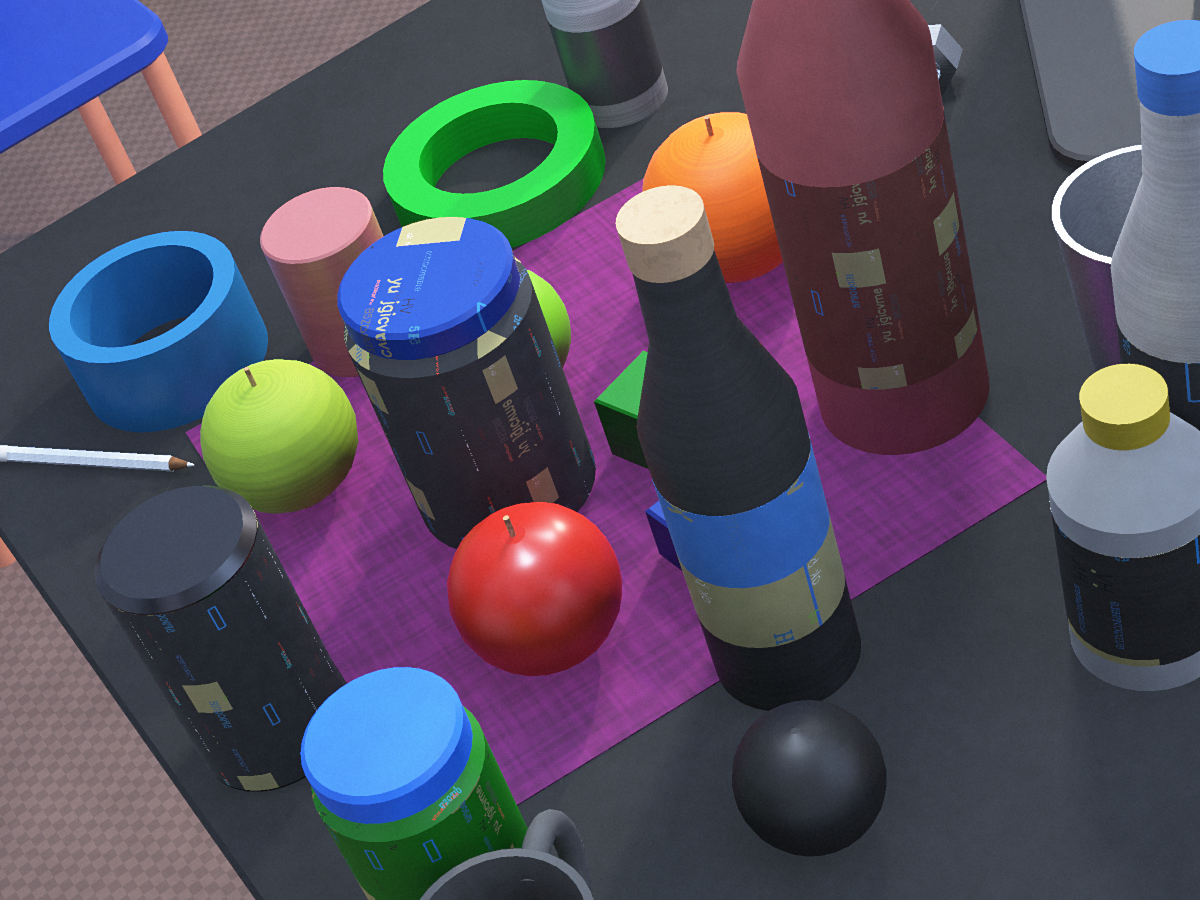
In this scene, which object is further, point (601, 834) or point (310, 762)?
point (601, 834)

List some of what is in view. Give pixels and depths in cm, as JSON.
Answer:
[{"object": "pencil", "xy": [92, 458], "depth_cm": 105.9}]

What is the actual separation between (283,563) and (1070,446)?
1.250ft

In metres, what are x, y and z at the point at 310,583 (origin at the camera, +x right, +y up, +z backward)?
(-0.130, -0.060, -0.968)

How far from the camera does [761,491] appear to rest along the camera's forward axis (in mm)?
767

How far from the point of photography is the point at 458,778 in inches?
28.55

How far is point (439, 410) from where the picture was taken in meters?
0.883

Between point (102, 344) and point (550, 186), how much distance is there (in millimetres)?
245

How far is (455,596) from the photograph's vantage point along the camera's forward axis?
86.8 cm

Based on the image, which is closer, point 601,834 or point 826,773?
point 826,773

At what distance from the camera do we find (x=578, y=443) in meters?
0.941

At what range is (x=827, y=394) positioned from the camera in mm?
930

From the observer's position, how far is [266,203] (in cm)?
118.9

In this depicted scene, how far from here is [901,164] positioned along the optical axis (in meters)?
0.830

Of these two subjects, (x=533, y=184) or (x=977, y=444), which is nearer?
(x=977, y=444)

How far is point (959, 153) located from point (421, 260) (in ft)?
1.040

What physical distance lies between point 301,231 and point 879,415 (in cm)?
29.7

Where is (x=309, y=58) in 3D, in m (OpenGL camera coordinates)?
(-0.390, 0.526, -2.891)
